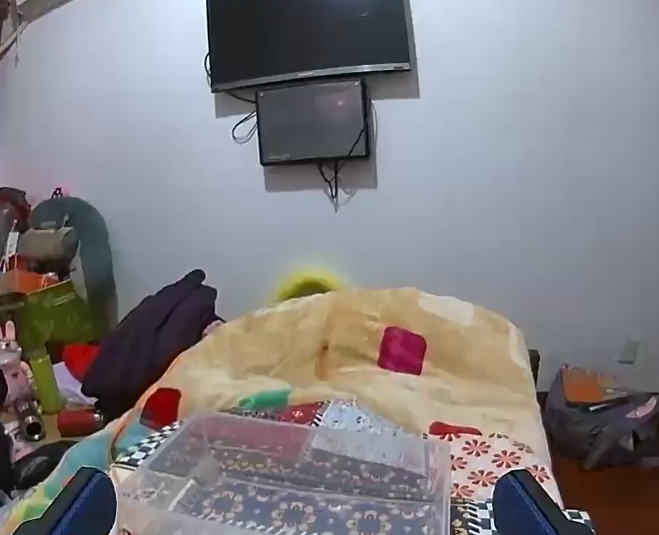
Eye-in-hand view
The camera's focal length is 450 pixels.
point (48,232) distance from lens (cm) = 172.6
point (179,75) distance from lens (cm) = 167.2
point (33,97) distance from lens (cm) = 181.7
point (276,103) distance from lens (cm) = 155.0
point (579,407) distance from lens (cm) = 125.5
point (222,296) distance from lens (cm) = 183.1
